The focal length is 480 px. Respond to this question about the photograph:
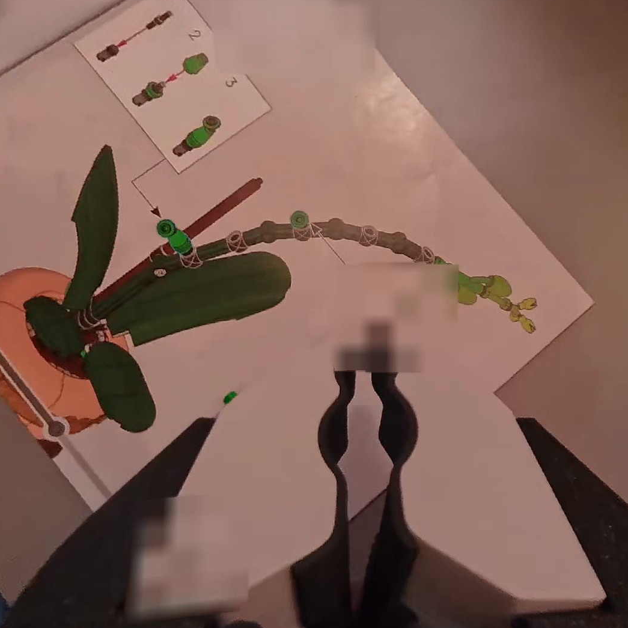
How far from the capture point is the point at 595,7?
0.652 ft

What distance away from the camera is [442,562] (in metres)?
0.062

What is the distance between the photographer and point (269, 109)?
0.192 metres

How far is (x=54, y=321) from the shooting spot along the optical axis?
0.174 meters

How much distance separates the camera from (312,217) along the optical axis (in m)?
0.180

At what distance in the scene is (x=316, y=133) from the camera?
0.189 metres

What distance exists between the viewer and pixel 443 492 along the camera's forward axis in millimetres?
73

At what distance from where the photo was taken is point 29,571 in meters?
0.153

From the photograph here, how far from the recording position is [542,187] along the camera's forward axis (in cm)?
18.0
